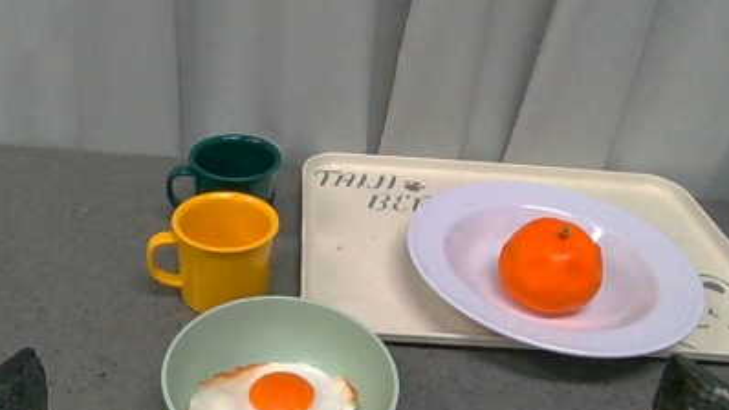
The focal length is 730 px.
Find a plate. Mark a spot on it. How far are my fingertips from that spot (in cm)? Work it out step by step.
Where the fingertips would meet: at (351, 376), depth: about 10.2 cm
Plate: at (647, 306), depth: about 56.2 cm
Ahead = object depth - fingertip depth = 56.2 - 10.2 = 46.0 cm
Right of the fingertips: about 27.6 cm
Down from the fingertips: about 3.1 cm
Distance = sqrt(ahead^2 + right^2 + down^2) = sqrt(46.0^2 + 27.6^2 + 3.1^2) = 53.7 cm
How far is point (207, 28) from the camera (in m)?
0.679
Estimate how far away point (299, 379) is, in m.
0.447
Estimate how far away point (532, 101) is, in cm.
68.4
